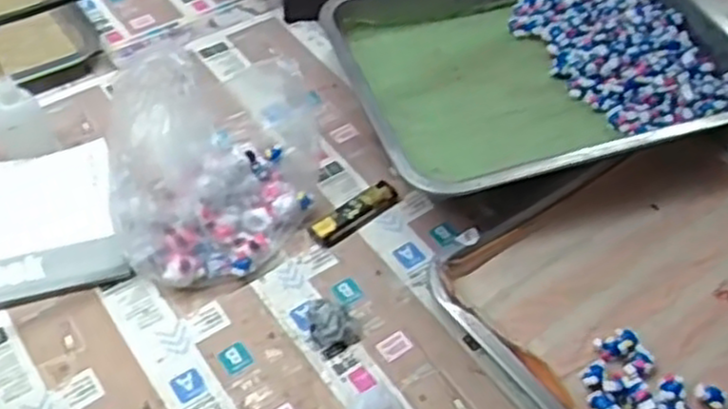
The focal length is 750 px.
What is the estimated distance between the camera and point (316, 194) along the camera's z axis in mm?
600

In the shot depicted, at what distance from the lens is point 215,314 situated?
0.535 meters

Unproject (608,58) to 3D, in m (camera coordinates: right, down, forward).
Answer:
(0.205, -0.123, 0.633)

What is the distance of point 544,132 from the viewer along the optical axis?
25.03 inches

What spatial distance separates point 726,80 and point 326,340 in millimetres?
374

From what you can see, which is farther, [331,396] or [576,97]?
[576,97]

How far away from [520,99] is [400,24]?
0.132m

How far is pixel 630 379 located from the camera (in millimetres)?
495

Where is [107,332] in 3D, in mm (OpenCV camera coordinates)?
(-178, 89, 515)

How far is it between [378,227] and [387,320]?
0.260 ft

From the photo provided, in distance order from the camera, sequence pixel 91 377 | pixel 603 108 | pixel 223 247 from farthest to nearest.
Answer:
pixel 603 108 > pixel 223 247 > pixel 91 377

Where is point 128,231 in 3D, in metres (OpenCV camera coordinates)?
(-0.171, 0.020, 0.541)

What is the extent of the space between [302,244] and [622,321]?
240 mm

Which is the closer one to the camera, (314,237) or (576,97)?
(314,237)

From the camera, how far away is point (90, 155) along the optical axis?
1.993 feet

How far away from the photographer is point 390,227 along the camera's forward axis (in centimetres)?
59.1

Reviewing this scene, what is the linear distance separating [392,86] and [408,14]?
0.295 ft

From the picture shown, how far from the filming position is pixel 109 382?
493 millimetres

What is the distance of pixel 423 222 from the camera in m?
0.595

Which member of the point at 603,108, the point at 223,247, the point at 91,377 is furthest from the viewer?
the point at 603,108

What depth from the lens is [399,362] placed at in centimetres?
52.1

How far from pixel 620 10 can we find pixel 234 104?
34.8cm
